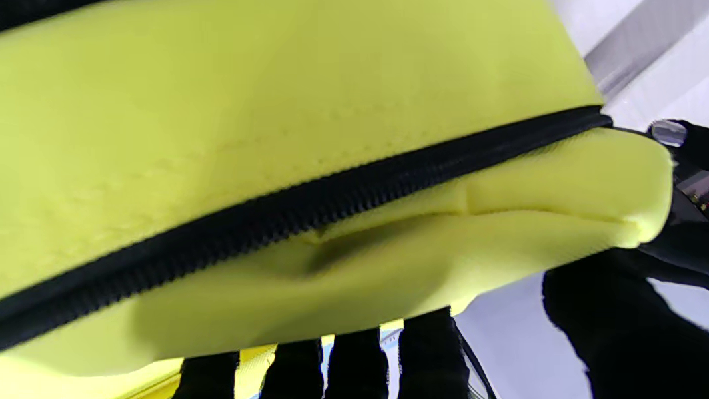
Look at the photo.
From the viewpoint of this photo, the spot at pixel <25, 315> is 5.6 cm away.
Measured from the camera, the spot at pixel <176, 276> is 6.3 cm away.
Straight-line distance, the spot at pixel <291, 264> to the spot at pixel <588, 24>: 19.9 cm.
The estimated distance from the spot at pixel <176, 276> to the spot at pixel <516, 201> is 6.4 cm.
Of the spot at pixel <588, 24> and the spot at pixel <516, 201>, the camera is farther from the spot at pixel <588, 24>.
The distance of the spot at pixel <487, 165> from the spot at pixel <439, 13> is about 3.7 cm.
